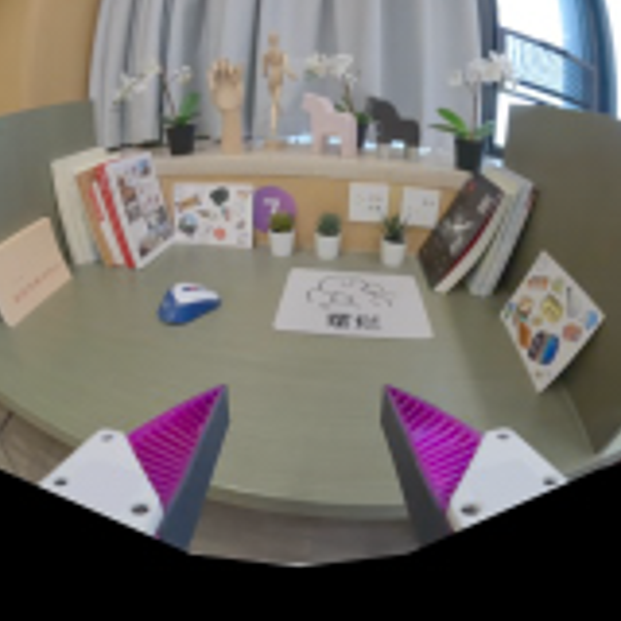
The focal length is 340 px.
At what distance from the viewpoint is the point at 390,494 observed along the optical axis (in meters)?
0.308

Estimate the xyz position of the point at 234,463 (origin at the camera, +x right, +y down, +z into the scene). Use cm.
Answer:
(-7.9, 16.9, 33.7)

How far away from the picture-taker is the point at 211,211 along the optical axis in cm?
76.5

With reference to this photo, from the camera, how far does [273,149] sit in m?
0.804

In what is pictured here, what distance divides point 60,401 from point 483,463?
48.7 centimetres

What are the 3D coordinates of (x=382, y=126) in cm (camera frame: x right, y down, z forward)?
(17.1, -41.8, 68.8)

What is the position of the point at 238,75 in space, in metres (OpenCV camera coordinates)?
(-0.168, -0.544, 0.646)

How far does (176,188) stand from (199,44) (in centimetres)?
64.0

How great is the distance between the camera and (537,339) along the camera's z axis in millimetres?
450

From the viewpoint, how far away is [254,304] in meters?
0.596

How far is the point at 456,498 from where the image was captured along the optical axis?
74mm

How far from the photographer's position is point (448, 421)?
12.0 cm

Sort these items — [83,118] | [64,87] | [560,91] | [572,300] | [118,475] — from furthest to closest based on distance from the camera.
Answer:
[560,91]
[64,87]
[83,118]
[572,300]
[118,475]

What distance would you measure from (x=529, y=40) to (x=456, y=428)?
151.3 centimetres

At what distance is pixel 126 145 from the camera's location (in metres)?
1.015

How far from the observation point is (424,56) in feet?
2.543

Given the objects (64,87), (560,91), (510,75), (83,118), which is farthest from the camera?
(560,91)

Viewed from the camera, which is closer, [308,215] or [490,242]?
[490,242]

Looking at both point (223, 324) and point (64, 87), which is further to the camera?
point (64, 87)

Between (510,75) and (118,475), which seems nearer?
(118,475)

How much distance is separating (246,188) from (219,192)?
69 mm

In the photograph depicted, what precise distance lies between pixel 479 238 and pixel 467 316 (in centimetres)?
14.4

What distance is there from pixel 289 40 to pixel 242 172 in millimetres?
555
